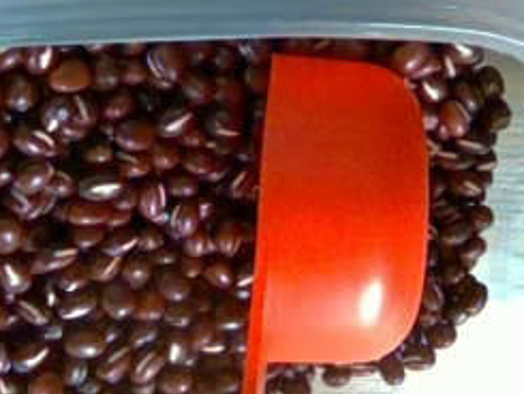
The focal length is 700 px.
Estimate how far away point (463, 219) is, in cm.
13.8
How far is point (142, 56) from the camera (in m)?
0.12
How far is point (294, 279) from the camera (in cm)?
11.3
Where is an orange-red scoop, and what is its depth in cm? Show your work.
Location: (330, 198)
Endpoints: (254, 274), (422, 290)
Apparent size = sqrt((422 - 254)**2 + (290 - 274)**2) = 169 px
Physical size ~ 2.8 cm
Distance = focal length * physical size / apparent size = 700 * 2.8 / 169 = 11.6 cm
